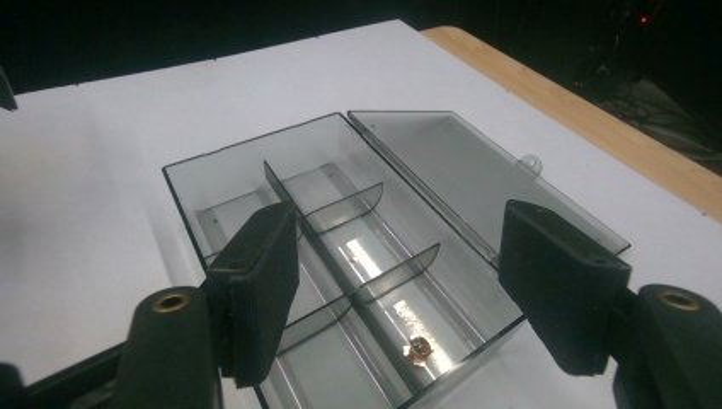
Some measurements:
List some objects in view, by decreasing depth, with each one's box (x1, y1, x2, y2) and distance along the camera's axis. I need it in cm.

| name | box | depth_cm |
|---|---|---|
| clear plastic compartment box | [163, 112, 628, 409] | 24.5 |
| brass screw | [405, 337, 433, 366] | 19.6 |

